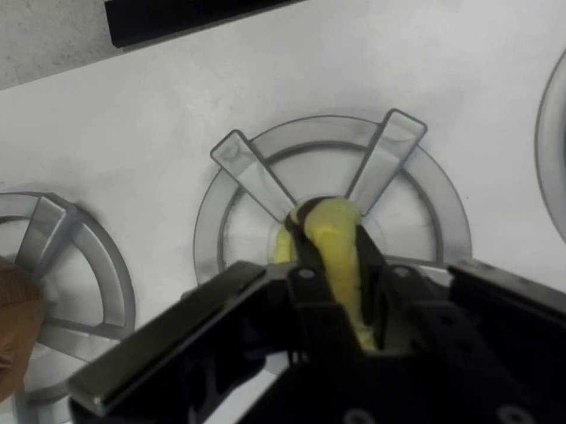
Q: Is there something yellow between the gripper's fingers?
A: Yes, there is.
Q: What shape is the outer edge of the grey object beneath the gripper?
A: Its outer edge is round, like a ring.
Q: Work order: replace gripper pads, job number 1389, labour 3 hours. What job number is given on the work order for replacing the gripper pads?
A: 1389
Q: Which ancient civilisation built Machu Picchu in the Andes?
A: The Inca
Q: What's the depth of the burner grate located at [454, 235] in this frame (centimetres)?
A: About 19.9 centimetres
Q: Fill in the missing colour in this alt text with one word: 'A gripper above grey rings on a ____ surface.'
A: White
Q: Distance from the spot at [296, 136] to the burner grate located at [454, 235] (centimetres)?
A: About 8.5 centimetres
